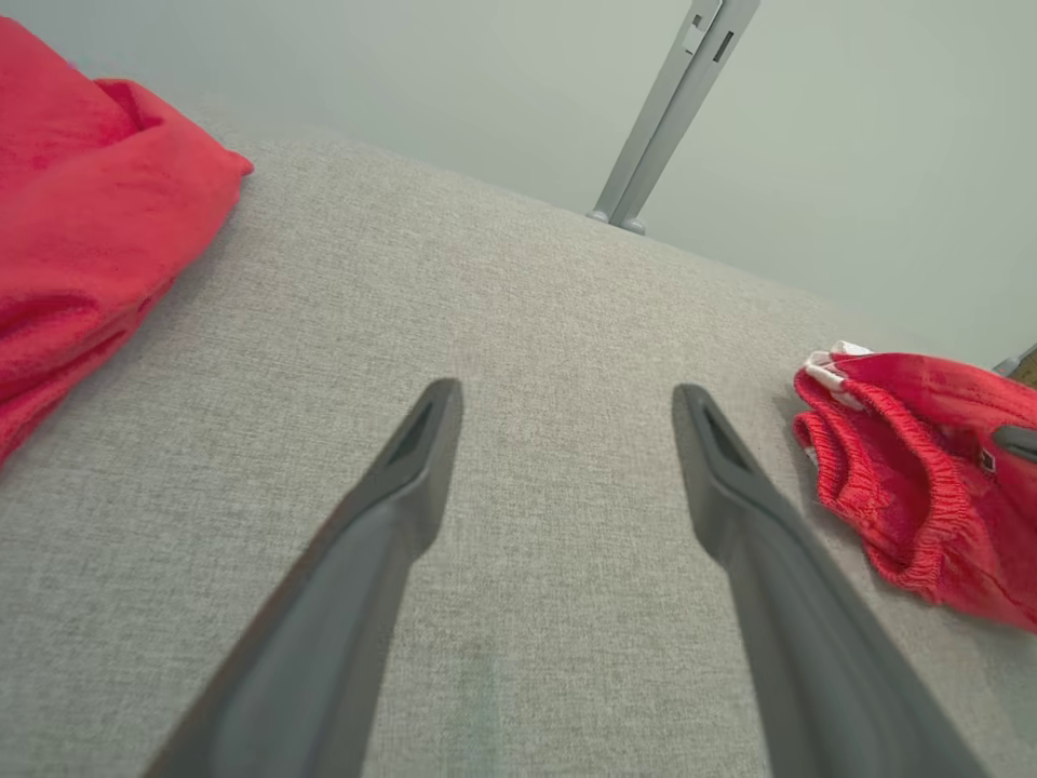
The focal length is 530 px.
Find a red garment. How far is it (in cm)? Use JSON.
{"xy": [995, 533], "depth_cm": 23.1}
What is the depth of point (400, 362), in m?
0.215
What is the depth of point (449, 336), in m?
0.236
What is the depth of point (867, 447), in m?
0.261
